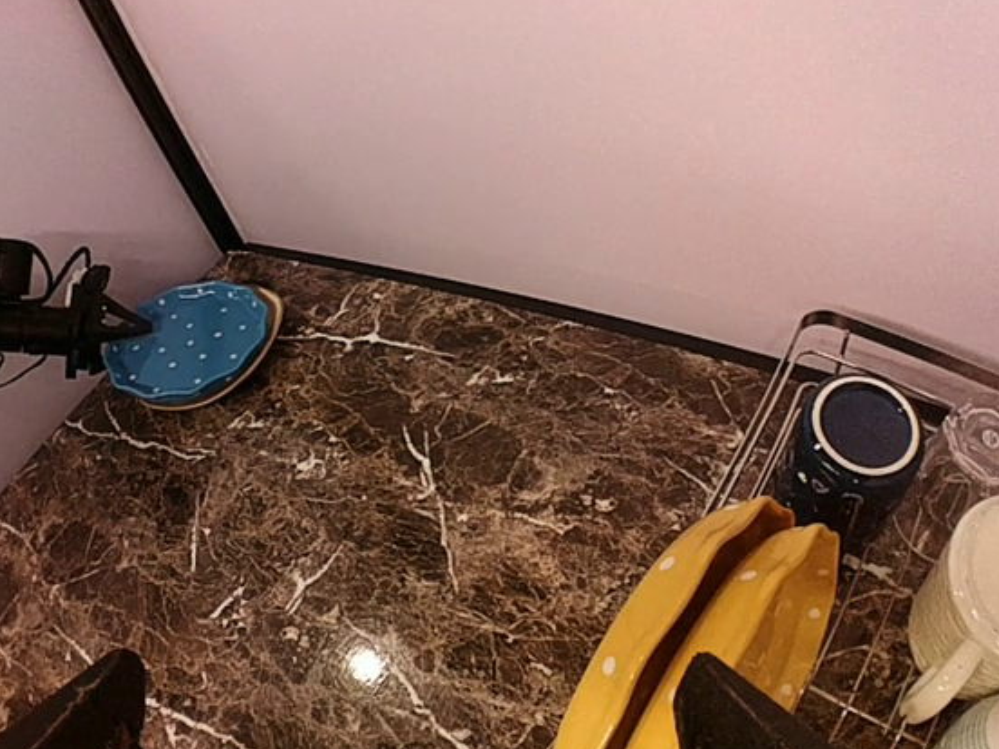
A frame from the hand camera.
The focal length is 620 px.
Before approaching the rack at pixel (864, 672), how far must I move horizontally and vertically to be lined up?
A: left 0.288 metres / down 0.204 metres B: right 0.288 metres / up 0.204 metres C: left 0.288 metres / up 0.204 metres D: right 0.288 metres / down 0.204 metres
D
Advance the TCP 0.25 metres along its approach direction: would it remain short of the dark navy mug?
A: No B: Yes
A
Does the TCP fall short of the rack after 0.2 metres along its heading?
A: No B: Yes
A
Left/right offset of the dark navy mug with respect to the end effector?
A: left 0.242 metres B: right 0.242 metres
B
